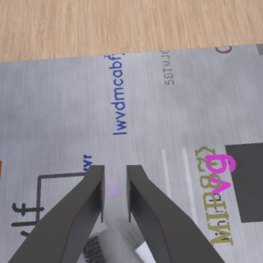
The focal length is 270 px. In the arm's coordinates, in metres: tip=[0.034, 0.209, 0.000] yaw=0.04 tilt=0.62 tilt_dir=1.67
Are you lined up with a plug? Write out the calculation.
Plug: pixel (140, 244)
Going straight down, the gripper lands at: (119, 197)
Offset right in the picture ≈ 0.016 m
Offset up in the picture ≈ -0.039 m
Picture right, in the arm's axes = (cos(yaw), sin(yaw)) = (cos(0.04), sin(0.04)) = (0.999, 0.040)
Picture up, in the arm's axes = (-sin(yaw), cos(yaw)) = (-0.040, 0.999)
Move = offset right × picture right + offset up × picture up = 0.016 × (0.999, 0.040) + (-0.039) × (-0.040, 0.999) = (0.018, -0.038) m
New position = tip + move = (0.034, 0.209) + (0.018, -0.038) = (0.052, 0.171) m
Length of the move = √(0.018² + (-0.038)²) = 0.042 m
Lined up (within 0.02 m)? 0.042 ≥ 0.02, so no
